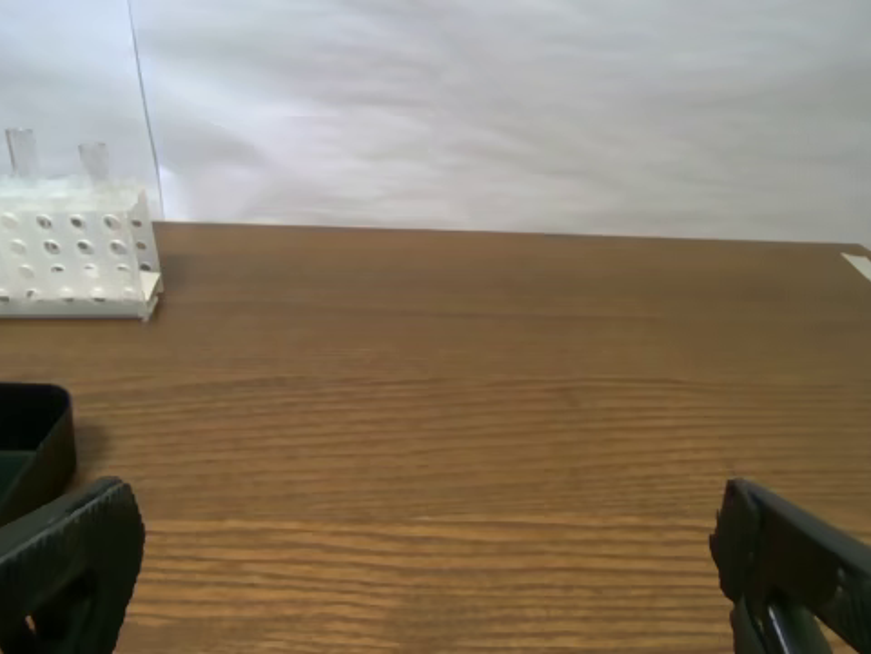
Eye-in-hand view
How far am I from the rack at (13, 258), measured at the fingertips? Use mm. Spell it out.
Four hundred thirty-seven millimetres
